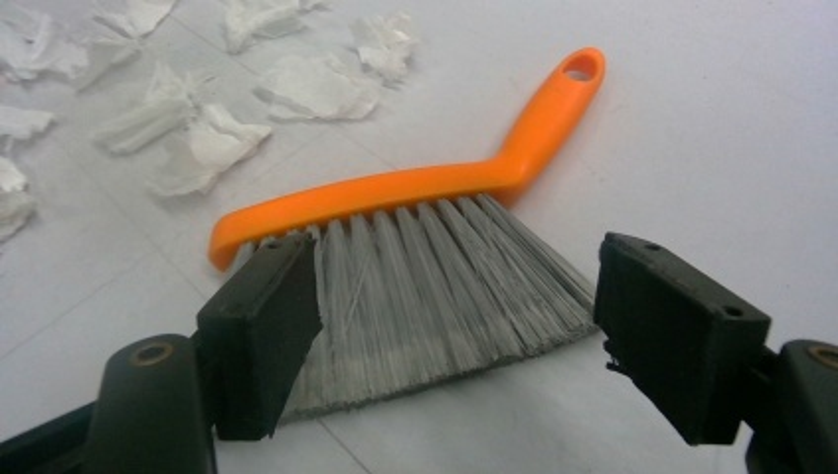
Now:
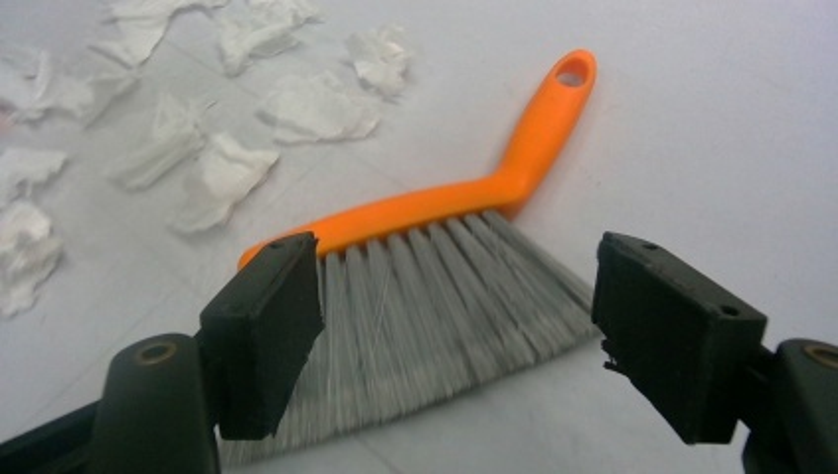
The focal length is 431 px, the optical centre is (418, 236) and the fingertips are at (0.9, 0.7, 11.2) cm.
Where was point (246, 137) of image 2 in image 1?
[240, 111]
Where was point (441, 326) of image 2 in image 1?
[422, 308]
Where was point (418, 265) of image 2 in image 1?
[403, 244]
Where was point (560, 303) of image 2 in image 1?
[553, 293]
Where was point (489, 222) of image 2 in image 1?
[482, 206]
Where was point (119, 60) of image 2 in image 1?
[122, 31]
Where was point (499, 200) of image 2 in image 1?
[496, 183]
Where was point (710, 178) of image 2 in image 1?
[719, 183]
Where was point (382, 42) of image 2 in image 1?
[388, 29]
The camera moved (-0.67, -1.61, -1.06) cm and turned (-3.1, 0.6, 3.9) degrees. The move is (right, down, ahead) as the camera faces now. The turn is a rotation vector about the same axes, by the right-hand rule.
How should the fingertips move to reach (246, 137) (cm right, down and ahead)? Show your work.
Same point in image 1: (240, 111)
Lens distortion: small
Corrected for the turn = (240, 111) rotated by (3.1, -0.6, -3.9) degrees = (223, 98)
Parallax in y = 98 - 137 = -39 px
Pixels from centre = 98 - 236 = -138 px
Depth = (focal length * move down - pixels from centre * move ahead) / parallax = (431 * (-1.61) - (-138) * (-1.06)) / (-39) = (-693.91 - 146.28) / (-39) = -840.19 / (-39) = 21.5 cm
Right of the camera = (x - centre x) * depth / focal length = (246 - 418) * 21.5 / 431 = -8.6 cm
Down from the camera = (y - centre y) * depth / focal length = (137 - 236) * 21.5 / 431 = -4.9 cm
Offset = (right, down, depth) - fingertips = (-8.6, -4.9, 21.5) - (0.9, 0.7, 11.2) = (-9.5, -5.6, 10.3) cm
Between the fingers? no
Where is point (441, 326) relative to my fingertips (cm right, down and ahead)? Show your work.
Same point in image 1: (422, 308)
Lens distortion: small
Corrected for the turn = (422, 308) rotated by (3.1, -0.6, -3.9) degrees = (422, 284)
Parallax in y = 284 - 326 = -42 px
Pixels from centre = 284 - 236 = 48 px
Depth = (focal length * move down - pixels from centre * move ahead) / parallax = (431 * (-1.61) - 48 * (-1.06)) / (-42) = (-693.91 - (-50.88)) / (-42) = -643.03 / (-42) = 15.3 cm
Right of the camera = (x - centre x) * depth / focal length = (441 - 418) * 15.3 / 431 = 0.8 cm
Down from the camera = (y - centre y) * depth / focal length = (326 - 236) * 15.3 / 431 = 3.2 cm
Offset = (right, down, depth) - fingertips = (0.8, 3.2, 15.3) - (0.9, 0.7, 11.2) = (-0.1, 2.5, 4.1) cm
Between the fingers? no
